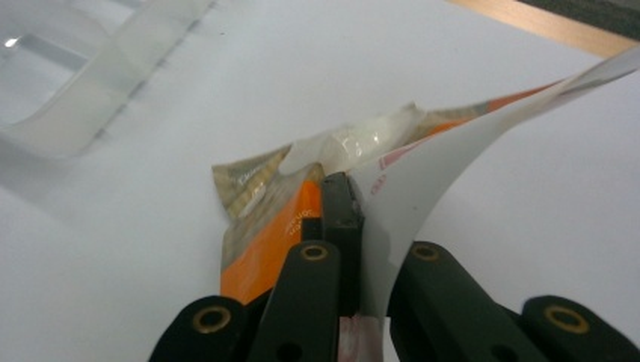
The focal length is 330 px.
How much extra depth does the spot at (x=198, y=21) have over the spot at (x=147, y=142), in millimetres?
47
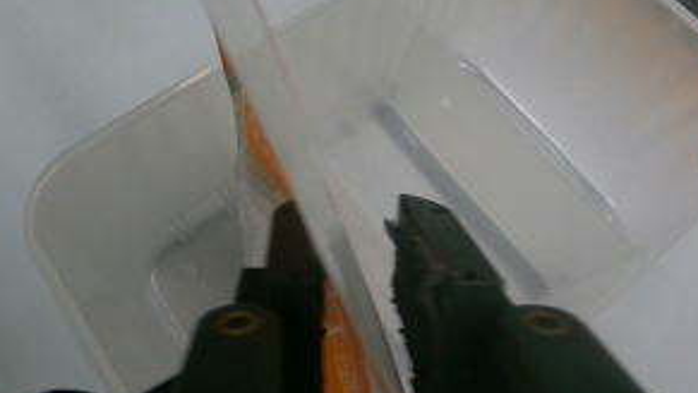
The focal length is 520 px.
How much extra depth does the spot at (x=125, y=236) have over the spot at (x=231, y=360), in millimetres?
143
